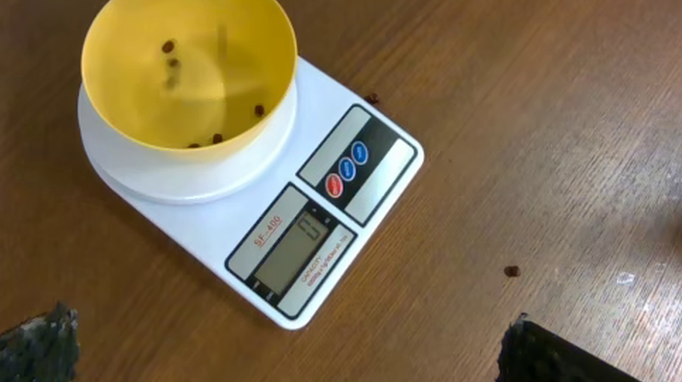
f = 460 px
> What is the projected distance from the fingertips to the bowl at column 189, row 58 along the approach direction? [centimetres]
23.7 cm.
> I need to point straight at the bowl at column 189, row 58. How much left/right, how much up/down? [centimetres]
Left: 7.0 cm, then up: 1.1 cm.
> How far ahead, along the approach direction, is the scale at column 274, row 212 from the gripper fingers? [centimetres]
18.1 cm.
